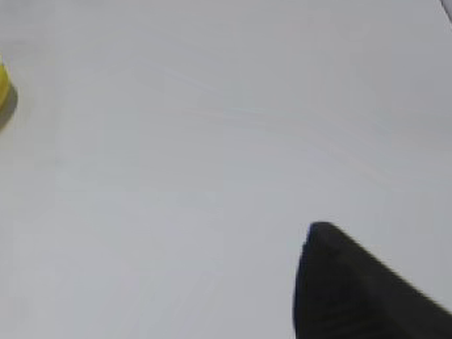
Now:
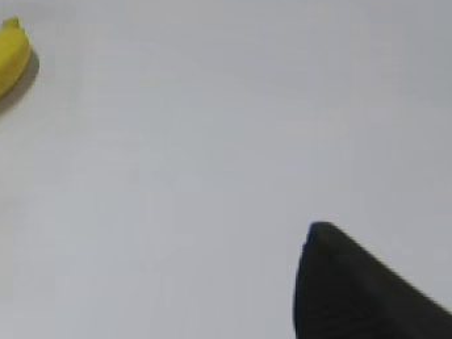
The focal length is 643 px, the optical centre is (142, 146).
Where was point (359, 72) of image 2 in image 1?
[328, 107]
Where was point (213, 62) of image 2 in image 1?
[188, 96]
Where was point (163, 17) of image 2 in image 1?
[140, 53]
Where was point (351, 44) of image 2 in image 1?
[320, 79]
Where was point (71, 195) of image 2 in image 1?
[49, 225]
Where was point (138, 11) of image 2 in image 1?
[116, 47]
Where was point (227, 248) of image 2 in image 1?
[203, 277]
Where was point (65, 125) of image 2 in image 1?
[43, 157]
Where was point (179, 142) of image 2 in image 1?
[155, 173]
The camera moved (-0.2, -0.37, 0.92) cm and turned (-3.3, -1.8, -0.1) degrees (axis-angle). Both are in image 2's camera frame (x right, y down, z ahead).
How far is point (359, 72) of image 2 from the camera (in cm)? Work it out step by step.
In image 1: (328, 107)
Lens distortion: small
With the camera's turn undone = (328, 107) rotated by (3.3, 1.8, 0.1) degrees = (351, 69)
Disparity in x = 351 - 359 = -8 px, too small to triangulate
Depth: about 43.8 cm
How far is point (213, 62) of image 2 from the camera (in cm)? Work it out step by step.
In image 1: (188, 96)
Lens distortion: small
With the camera's turn undone = (188, 96) rotated by (3.3, 1.8, 0.1) degrees = (209, 58)
Disparity in x = 209 - 213 = -4 px, too small to triangulate
Depth: about 44.2 cm
